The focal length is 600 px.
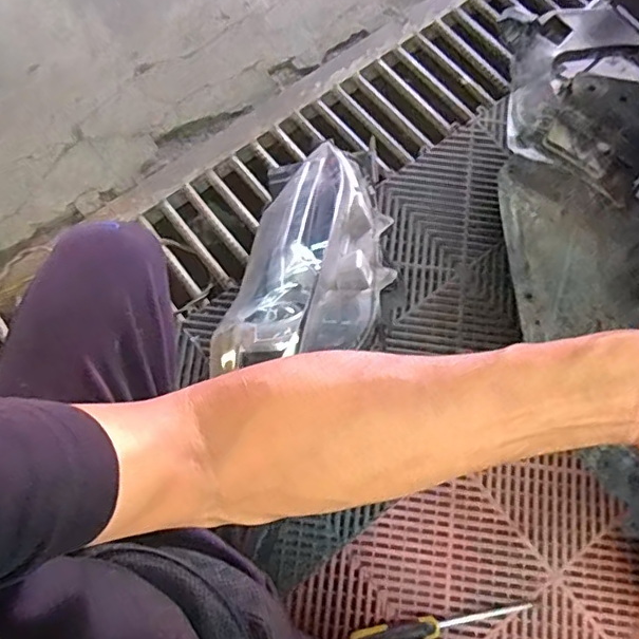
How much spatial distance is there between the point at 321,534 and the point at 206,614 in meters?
0.36

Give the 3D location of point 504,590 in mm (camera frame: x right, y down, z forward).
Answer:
(238, 350, 793)

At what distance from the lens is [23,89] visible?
0.98m

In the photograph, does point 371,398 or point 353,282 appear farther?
point 353,282

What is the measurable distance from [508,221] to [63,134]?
70.5cm

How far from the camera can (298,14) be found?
1051 mm

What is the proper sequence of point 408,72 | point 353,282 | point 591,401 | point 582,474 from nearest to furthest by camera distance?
point 591,401 → point 353,282 → point 582,474 → point 408,72

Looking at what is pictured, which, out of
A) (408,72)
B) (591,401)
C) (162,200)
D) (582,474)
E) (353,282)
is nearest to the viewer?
(591,401)

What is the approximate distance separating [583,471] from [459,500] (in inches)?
6.88

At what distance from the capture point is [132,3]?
1008 mm

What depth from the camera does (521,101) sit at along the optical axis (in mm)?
821

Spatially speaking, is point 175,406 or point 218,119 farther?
point 218,119

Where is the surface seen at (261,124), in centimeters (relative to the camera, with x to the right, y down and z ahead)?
(-9.7, -32.5, 100.3)

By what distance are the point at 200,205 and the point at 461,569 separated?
67.9 centimetres

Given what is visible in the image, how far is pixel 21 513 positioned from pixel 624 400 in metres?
0.27

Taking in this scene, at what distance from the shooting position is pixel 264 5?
3.427 ft

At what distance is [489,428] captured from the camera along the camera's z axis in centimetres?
30.8

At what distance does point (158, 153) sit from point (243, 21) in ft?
0.91

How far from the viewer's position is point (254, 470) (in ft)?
1.01

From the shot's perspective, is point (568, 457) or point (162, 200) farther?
point (162, 200)

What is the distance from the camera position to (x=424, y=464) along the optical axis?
1.027ft

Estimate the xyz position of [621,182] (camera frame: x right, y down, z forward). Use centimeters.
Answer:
(38.5, -17.5, 78.9)

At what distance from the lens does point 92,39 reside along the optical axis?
39.25 inches
